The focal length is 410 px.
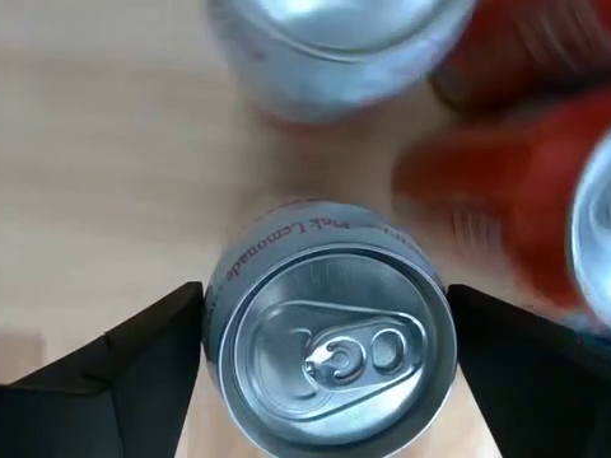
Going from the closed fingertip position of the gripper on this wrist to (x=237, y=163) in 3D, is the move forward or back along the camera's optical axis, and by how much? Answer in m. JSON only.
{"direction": "forward", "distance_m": 0.094}

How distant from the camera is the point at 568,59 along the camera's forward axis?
0.120 meters

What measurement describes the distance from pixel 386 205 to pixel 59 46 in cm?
17.5

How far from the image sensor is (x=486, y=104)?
17.7cm

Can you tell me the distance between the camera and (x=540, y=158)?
0.105m

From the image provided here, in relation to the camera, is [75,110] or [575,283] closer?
[575,283]

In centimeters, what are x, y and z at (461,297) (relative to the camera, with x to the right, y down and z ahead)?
(3.7, 1.6, 9.9)

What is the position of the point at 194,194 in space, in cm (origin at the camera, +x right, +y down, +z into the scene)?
(-5.6, -1.8, 20.4)

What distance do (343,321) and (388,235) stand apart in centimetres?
2.2

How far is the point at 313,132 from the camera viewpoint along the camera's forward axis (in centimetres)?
20.4

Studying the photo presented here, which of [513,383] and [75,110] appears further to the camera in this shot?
[75,110]

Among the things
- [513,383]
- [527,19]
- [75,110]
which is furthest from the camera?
[75,110]

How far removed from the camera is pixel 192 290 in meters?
0.096

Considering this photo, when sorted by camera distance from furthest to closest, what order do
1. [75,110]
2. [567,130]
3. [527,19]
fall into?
1. [75,110]
2. [527,19]
3. [567,130]

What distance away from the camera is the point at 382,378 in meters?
0.093

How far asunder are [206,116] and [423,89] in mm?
108

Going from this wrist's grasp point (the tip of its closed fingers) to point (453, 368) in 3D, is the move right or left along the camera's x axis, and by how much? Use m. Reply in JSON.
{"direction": "right", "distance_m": 0.026}

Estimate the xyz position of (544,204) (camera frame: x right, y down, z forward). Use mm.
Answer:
(57, -6, 99)

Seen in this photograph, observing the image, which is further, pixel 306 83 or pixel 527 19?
pixel 527 19

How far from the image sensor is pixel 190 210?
20.5cm

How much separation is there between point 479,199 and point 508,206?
0.016 m

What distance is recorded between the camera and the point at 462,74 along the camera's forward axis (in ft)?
0.587

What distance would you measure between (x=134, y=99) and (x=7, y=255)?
102 mm

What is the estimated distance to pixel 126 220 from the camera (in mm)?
204

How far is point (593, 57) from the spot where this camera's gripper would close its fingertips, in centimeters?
9.6

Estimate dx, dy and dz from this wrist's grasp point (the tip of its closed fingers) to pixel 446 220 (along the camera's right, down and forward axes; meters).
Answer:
(0.042, -0.021, 0.039)

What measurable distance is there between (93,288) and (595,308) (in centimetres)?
20.9
